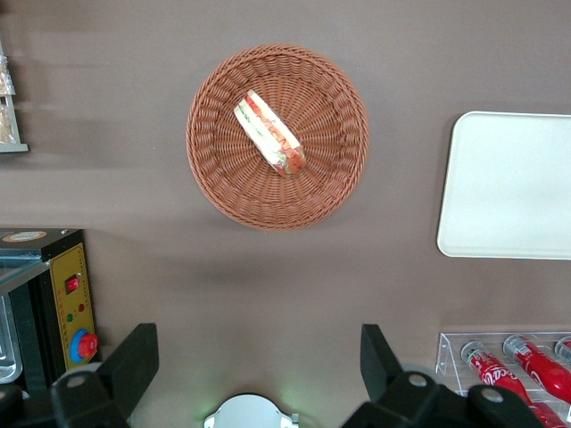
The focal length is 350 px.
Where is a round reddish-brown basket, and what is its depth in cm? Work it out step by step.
Location: (326, 183)
Edges: (277, 45), (277, 229)
Size in pixels = 229 - 45 = 184 px
Physical size ≈ 28.8 cm
Distance from the camera = focal length · physical size / size in pixels = 350 · 28.8 / 184 = 54.8 cm
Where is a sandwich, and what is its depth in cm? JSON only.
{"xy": [269, 134], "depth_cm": 50.9}
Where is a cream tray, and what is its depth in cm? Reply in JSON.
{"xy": [508, 183], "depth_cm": 62.7}
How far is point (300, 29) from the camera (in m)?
0.565
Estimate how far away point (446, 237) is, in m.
0.650
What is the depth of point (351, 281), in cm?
67.2
